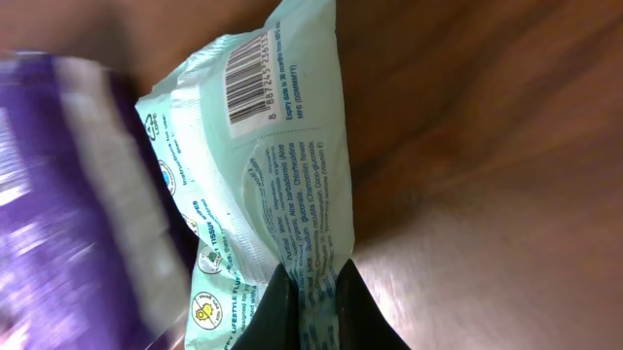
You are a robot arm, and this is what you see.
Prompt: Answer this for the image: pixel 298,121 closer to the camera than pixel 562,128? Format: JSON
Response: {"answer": true}

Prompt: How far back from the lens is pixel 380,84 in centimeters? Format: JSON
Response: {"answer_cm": 12.9}

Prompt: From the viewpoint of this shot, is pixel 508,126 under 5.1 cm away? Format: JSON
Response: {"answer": false}

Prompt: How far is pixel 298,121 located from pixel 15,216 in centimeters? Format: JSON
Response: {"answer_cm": 10.4}

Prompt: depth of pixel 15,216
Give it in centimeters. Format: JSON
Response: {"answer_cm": 10.6}

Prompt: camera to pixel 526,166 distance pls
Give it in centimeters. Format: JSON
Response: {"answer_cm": 11.8}

